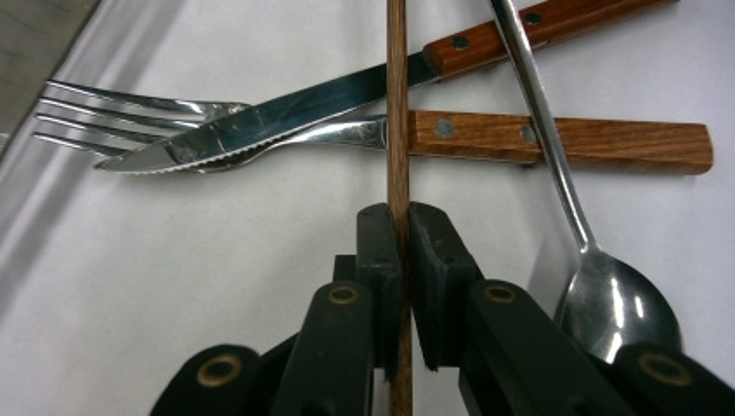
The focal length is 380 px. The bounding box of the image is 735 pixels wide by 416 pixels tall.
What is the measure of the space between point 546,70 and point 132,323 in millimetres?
158

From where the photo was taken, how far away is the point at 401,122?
9.4cm

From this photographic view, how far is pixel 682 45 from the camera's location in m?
0.137

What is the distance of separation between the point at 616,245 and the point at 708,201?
0.120 ft

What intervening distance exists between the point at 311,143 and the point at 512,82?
74 millimetres

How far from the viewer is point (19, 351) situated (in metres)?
0.107

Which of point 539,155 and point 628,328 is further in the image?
point 539,155

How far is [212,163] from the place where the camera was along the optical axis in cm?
11.9

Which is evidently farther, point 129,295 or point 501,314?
point 129,295

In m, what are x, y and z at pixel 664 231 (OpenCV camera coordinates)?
(0.096, 0.007, 0.121)

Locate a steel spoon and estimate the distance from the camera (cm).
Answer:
[616,304], 9.6 cm

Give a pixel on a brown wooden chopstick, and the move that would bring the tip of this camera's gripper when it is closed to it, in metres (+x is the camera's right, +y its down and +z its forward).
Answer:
(397,104), offset (-0.002, -0.033, -0.019)

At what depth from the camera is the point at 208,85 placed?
0.127 meters

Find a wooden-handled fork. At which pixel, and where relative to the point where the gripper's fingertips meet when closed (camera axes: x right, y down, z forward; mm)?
[130,111], offset (-87, -39, 9)

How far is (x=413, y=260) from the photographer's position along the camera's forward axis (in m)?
0.087

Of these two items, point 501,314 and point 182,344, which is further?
point 182,344

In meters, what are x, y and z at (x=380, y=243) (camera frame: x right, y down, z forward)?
(0.003, 0.007, 0.079)

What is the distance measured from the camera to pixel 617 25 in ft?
0.451

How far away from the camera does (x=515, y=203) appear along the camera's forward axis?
121 mm

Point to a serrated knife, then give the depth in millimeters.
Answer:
[286, 108], 116 millimeters

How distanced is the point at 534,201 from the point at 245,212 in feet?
0.304
